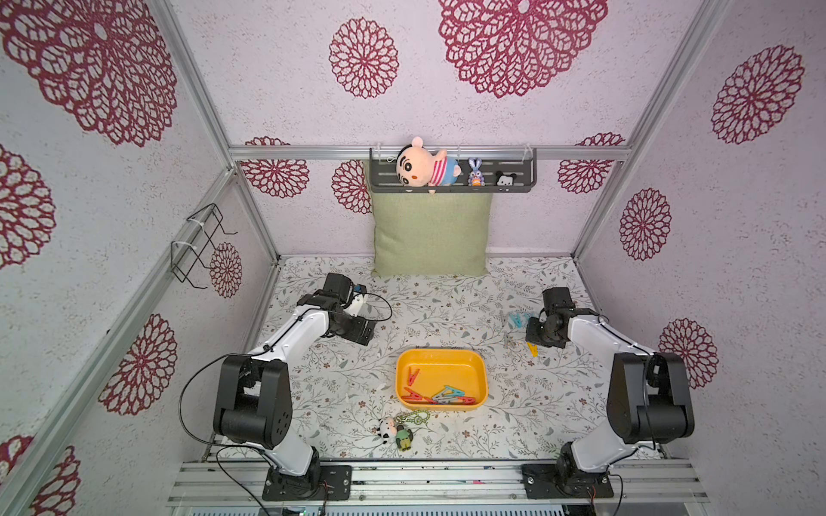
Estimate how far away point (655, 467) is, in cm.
79.1
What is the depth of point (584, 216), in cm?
116.7
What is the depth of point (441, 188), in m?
0.927
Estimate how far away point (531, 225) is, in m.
1.196
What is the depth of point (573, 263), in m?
1.240
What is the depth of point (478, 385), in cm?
90.1
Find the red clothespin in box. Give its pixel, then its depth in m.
(411, 377), 0.919 m
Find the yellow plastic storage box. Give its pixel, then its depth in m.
(466, 370), 0.935 m
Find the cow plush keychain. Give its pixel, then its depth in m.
(386, 428), 0.815 m
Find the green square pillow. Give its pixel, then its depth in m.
(416, 234), 1.025 m
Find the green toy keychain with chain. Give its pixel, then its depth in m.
(404, 435), 0.812 m
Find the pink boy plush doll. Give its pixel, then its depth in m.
(417, 166), 0.857 m
